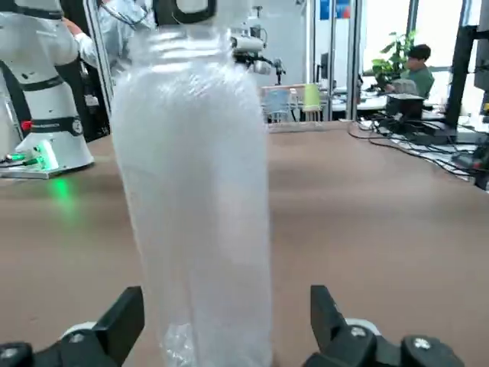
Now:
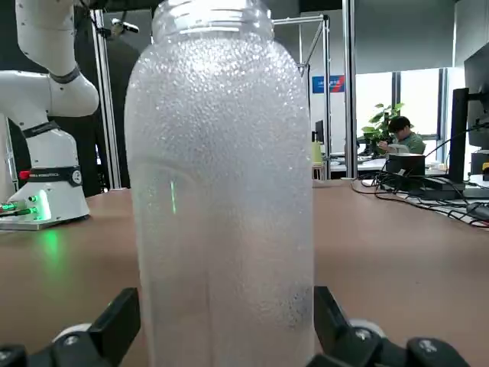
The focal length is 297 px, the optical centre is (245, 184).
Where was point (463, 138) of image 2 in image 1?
[463, 81]
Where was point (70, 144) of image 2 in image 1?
[67, 93]
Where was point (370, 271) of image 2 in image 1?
[345, 220]
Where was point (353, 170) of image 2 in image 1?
[352, 111]
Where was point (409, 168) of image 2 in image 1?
[406, 112]
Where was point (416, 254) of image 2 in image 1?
[390, 204]
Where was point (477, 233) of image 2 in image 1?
[453, 182]
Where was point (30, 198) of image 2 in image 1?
[35, 148]
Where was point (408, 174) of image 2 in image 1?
[404, 119]
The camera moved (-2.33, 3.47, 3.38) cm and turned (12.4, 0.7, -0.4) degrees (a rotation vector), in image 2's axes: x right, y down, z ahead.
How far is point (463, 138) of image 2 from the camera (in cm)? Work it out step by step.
Match in image 1: (463, 81)
Lens distortion: small
With the camera's turn undone = (463, 81) rotated by (-12.4, -0.7, 0.4) degrees = (448, 151)
Disparity in x = 448 - 463 = -15 px
Pixels from centre = 448 - 245 = 203 px
Depth = (focal length * move right - pixels from centre * move ahead) / disparity = (297 * (-2.33) - 203 * 3.38) / (-15) = (-692.01 - 686.14) / (-15) = -1378.15 / (-15) = 91.9 cm
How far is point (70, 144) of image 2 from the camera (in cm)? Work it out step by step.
Match in image 1: (67, 93)
Lens distortion: small
With the camera's turn undone = (67, 93) rotated by (-12.4, -0.7, 0.4) degrees = (70, 158)
Disparity in y = 158 - 144 = 14 px
Pixels from centre = 158 - 184 = -26 px
Depth = (focal length * move down - pixels from centre * move ahead) / disparity = (297 * 3.47 - (-26) * 3.38) / 14 = (1030.59 - (-87.88)) / 14 = 1118.47 / 14 = 79.9 cm
